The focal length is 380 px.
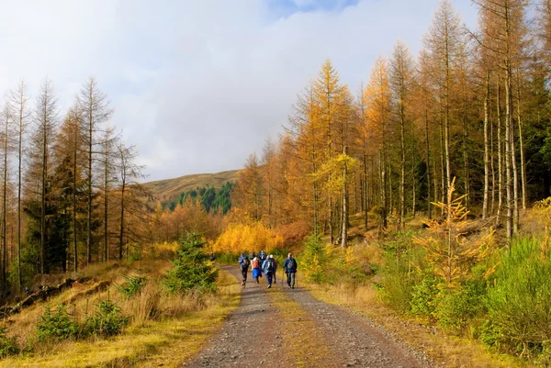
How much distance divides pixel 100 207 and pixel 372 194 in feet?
84.5

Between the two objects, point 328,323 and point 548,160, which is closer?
point 328,323

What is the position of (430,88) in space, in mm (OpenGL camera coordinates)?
(8161, 5037, -20062)

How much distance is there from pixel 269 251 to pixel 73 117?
18.6 metres

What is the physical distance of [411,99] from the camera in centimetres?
2067

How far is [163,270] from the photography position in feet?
69.8

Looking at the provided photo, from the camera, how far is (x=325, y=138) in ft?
83.0

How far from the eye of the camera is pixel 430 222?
8.01 meters

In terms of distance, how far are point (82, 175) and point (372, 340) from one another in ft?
76.1

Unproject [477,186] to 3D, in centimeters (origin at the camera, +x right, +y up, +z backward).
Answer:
(1662, -23, -3122)

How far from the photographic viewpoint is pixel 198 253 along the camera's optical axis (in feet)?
46.3

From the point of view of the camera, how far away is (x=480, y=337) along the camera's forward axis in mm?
6242

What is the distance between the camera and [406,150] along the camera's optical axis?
92.3 ft

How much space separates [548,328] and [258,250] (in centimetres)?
3107

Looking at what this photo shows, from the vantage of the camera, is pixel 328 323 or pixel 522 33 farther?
pixel 522 33

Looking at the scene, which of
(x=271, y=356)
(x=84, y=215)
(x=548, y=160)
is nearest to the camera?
(x=271, y=356)

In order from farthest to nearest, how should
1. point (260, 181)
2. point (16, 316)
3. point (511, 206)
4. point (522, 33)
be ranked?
point (260, 181)
point (16, 316)
point (522, 33)
point (511, 206)

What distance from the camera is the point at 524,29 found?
12516mm

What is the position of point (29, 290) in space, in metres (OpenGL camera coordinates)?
(-13.75, -5.96, -21.30)

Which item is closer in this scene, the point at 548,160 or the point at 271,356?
the point at 271,356

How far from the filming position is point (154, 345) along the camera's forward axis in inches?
268

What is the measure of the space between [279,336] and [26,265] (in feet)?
102

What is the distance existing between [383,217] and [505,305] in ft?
66.0
